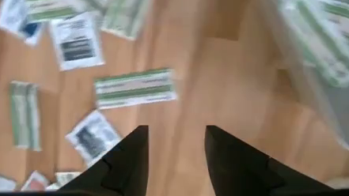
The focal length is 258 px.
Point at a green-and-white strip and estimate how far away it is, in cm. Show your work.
Position in the image: (134, 89)
Edges: (95, 93), (174, 83)
Size in the image = √((174 - 95)² + (93 - 83)²) = 80 px
Actual size ≈ 8.8 cm
Distance from the camera = focal length × actual size / size in the image = 258 × 8.8 / 80 = 28.4 cm
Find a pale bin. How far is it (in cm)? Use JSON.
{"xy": [341, 36], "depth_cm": 22.1}
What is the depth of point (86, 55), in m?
0.28
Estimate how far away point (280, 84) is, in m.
0.26
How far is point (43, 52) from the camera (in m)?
0.29
